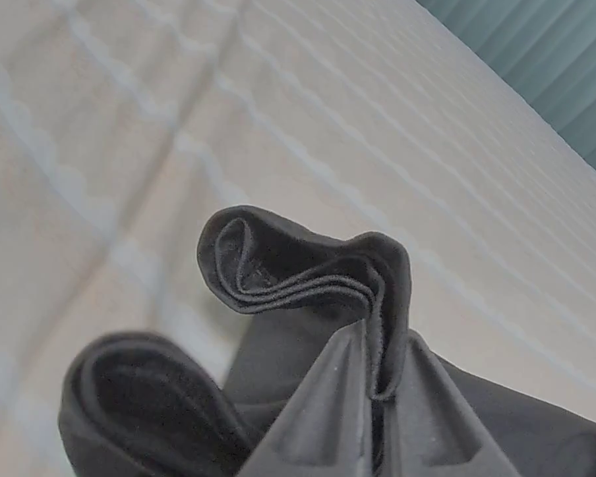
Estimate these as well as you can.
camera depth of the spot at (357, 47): 434mm
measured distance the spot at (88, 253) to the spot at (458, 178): 365mm
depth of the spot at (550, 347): 281mm
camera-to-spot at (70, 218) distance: 158mm
